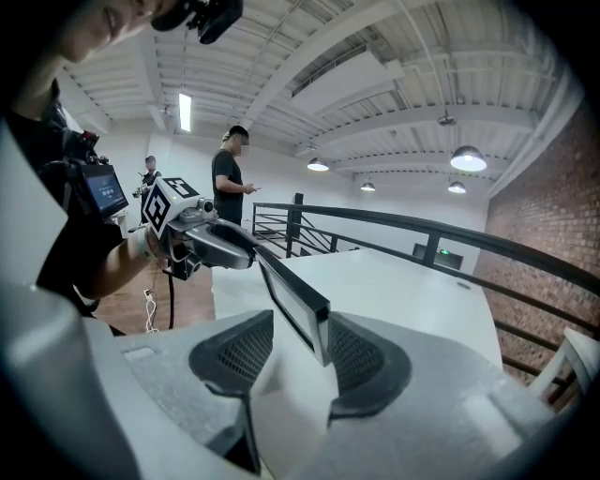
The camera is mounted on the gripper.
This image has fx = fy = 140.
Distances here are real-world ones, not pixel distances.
Between the spot at pixel (429, 187) and the spot at pixel (234, 334), the distance is 225.7 inches.
Out of the spot at pixel (377, 266) and the spot at pixel (177, 238), closest to the camera is the spot at pixel (177, 238).
The distance separating the spot at pixel (369, 257) and the spot at pixel (177, 238) is roughly 26.9 inches.
The spot at pixel (368, 337) is at a depth of 2.4 inches.
The camera is separated from the spot at pixel (234, 334) by 2.6 inches.
Going straight from the spot at pixel (377, 266) to the spot at pixel (368, 337) covers 20.6 inches.
